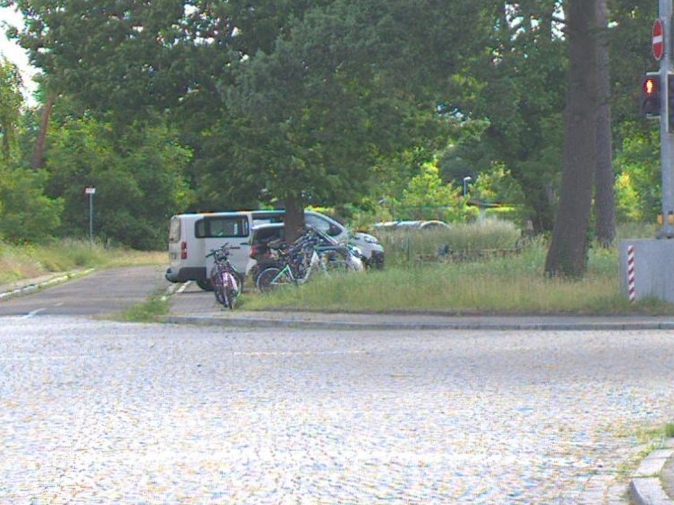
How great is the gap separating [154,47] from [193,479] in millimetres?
46698

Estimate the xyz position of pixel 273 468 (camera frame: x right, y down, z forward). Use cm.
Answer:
(-38, 131, 1891)

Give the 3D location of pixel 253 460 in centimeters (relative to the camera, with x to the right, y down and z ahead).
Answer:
(-53, 131, 1965)

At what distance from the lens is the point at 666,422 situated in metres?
23.2

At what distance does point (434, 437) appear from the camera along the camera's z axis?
2146cm

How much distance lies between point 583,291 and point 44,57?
32.6m

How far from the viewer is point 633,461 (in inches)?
789

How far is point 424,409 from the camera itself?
24.5m

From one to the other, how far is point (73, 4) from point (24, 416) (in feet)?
134

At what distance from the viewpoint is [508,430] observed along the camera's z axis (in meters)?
22.1

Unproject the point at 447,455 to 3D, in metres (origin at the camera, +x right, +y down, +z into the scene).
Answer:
(0.71, 1.31, 19.99)

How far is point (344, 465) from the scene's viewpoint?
63.1 feet

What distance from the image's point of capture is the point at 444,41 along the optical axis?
52887 millimetres

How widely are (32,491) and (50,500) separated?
76 centimetres

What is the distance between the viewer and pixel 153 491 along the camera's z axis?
57.1ft

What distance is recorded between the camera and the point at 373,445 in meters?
20.7

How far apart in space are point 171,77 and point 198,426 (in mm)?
41752
